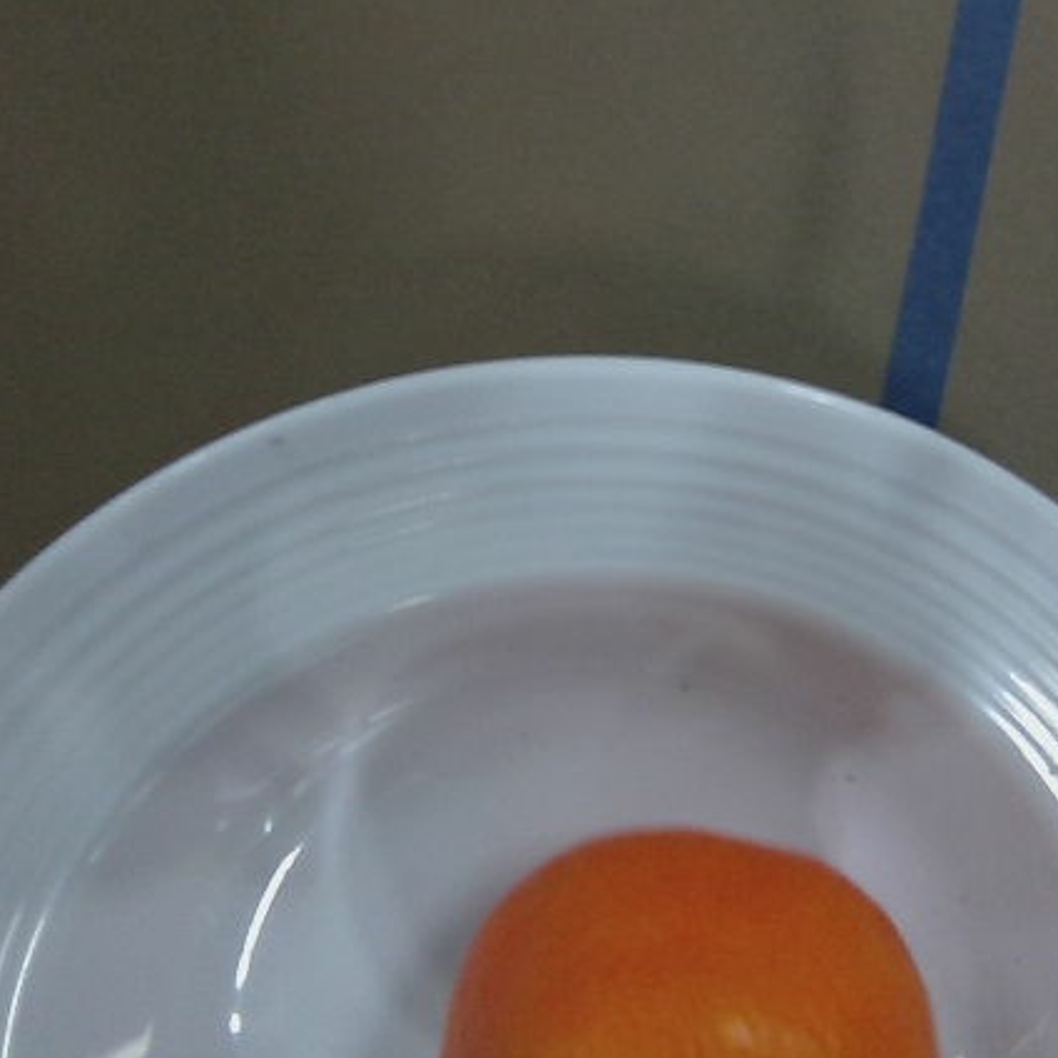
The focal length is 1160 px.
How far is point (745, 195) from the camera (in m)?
0.183
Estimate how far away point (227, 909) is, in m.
0.170
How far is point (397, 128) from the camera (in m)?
0.178
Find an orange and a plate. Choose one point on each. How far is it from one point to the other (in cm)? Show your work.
Orange: pixel (690, 969), depth ≈ 14.6 cm
Plate: pixel (566, 496), depth ≈ 15.2 cm
Gap in the image plane ≈ 6.2 cm
Depth gap = 15.2 - 14.6 = 0.6 cm
Distance = √(gap in the image plane² + depth gap²) = √(6.2² + 0.6²) = 6.2 cm
